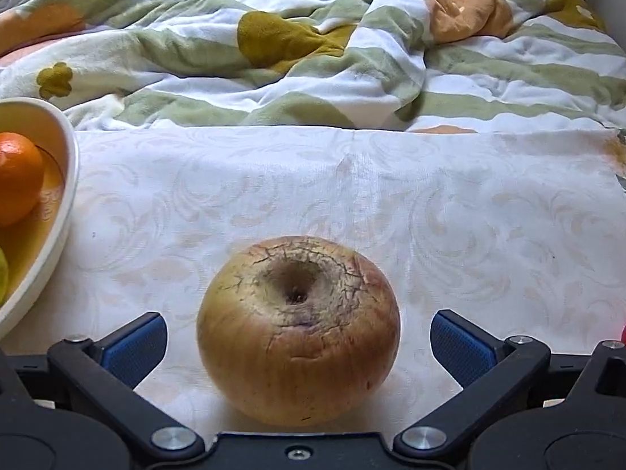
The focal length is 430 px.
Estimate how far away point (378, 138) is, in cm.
26.0
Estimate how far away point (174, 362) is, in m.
0.171
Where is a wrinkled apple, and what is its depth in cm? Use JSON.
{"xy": [297, 329], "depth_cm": 12.2}
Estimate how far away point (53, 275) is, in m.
0.194
